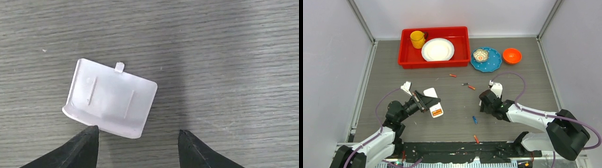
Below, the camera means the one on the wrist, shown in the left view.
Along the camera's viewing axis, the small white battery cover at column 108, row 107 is 0.153 m out.
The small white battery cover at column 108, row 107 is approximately 0.049 m in width.
